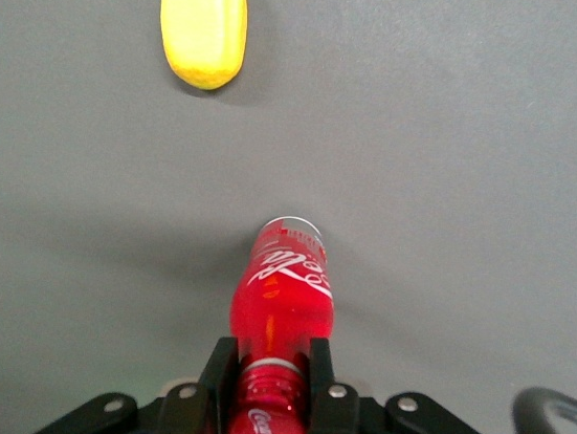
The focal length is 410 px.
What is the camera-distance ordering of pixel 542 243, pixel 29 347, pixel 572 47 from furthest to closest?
pixel 29 347, pixel 542 243, pixel 572 47

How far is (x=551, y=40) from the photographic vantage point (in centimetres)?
27.8

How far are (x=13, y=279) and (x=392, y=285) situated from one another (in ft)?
1.011

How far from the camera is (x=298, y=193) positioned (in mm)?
307

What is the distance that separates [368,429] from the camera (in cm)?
9.9

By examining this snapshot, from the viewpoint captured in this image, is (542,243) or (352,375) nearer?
(542,243)

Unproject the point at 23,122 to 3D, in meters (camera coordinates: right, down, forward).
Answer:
(-0.196, -0.070, 0.298)

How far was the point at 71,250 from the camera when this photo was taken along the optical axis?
321 mm

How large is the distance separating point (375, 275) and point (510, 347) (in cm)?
13.5

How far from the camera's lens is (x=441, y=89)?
28.7cm

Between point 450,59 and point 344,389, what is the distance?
0.255 meters

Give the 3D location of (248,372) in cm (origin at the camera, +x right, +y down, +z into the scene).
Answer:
(-1.3, 5.2, 13.4)

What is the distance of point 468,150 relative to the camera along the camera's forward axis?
297 mm

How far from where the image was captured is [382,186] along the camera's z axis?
0.304 meters

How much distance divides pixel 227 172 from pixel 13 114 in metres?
0.163

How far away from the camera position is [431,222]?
0.310 meters

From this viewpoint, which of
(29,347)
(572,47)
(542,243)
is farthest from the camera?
(29,347)

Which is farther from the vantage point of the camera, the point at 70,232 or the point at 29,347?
the point at 29,347

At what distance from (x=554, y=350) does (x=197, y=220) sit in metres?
0.316

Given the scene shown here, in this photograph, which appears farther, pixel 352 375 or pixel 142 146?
pixel 352 375

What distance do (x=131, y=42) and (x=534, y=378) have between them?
0.420m

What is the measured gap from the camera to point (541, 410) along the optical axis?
1.082ft

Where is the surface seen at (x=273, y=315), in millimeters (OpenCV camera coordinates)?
(-6, 40, 162)
